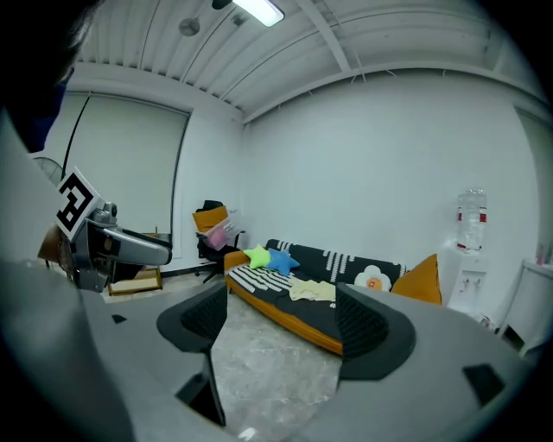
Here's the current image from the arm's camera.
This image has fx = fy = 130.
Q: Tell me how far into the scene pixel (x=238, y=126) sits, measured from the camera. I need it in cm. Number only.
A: 203
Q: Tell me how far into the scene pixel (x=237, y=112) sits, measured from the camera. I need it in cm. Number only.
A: 196
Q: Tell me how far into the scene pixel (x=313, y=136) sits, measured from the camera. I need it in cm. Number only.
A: 141
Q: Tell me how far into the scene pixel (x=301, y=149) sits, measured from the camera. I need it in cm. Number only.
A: 151
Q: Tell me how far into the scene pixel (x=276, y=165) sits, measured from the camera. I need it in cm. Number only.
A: 175
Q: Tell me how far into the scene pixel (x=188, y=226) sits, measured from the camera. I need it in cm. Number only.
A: 164
